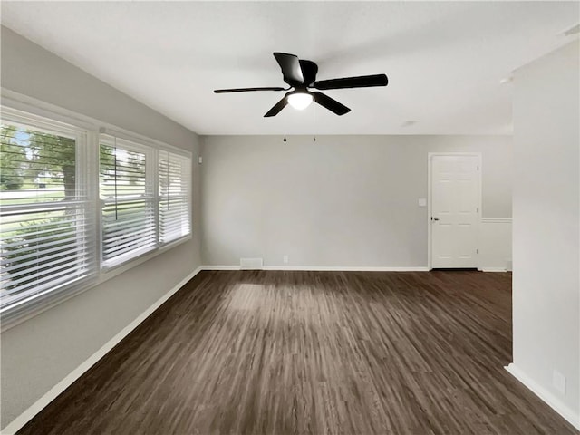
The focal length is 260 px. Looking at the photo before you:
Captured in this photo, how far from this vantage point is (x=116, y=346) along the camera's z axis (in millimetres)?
2465

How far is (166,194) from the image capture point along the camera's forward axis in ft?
11.7

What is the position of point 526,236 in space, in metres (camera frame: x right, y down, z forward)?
(1.79, 0.14, 2.01)

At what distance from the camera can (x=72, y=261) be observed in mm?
2055

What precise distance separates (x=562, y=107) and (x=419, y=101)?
4.56 ft

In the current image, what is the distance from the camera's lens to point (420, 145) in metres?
4.77

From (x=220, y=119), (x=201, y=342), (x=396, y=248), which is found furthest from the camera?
(x=396, y=248)

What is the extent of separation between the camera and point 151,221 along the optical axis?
3.20 meters

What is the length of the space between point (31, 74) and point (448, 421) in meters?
3.49

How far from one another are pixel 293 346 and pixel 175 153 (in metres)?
2.97

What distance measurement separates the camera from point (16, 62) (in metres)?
1.63

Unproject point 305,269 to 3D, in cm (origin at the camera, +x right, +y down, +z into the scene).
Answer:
(29, 97, 489)

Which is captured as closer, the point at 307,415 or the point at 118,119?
the point at 307,415

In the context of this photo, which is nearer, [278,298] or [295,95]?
[295,95]

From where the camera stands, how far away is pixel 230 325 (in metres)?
2.87

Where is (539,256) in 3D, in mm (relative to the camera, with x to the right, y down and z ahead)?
(1794, 283, 1897)

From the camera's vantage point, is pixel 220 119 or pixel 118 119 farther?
pixel 220 119

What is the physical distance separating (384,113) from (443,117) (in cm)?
87

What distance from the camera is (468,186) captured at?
15.8 ft

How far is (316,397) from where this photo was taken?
1.86 metres

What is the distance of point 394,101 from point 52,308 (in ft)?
11.9

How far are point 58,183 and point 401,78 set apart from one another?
9.46ft

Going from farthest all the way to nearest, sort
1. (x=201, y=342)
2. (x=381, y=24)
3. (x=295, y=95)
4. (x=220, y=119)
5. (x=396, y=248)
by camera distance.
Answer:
(x=396, y=248), (x=220, y=119), (x=201, y=342), (x=295, y=95), (x=381, y=24)
